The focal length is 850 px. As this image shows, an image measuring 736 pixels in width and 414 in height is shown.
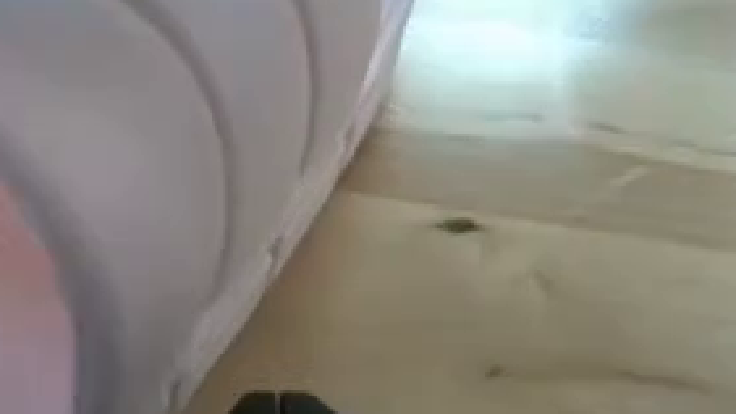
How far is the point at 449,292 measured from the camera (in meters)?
0.143

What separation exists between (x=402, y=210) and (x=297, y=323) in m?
0.030

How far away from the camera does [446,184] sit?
0.157m

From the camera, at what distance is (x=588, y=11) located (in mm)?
189

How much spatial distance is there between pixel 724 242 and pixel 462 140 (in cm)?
4.7

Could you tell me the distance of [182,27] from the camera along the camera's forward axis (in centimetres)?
9.5

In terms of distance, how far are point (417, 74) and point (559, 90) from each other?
1.05 inches

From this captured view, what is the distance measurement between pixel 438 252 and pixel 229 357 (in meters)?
0.041

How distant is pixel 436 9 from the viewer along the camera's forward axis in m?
0.184

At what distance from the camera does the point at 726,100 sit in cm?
17.8

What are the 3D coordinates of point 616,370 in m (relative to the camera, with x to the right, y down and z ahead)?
(0.038, 0.026, 0.138)

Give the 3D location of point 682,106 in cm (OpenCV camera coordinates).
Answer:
(5.8, -1.8, 17.6)

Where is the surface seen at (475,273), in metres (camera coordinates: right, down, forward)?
(0.017, 0.011, 0.146)

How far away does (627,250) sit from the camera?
0.153 metres

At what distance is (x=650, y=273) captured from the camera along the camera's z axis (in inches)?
5.94

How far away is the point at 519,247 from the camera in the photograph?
150 millimetres
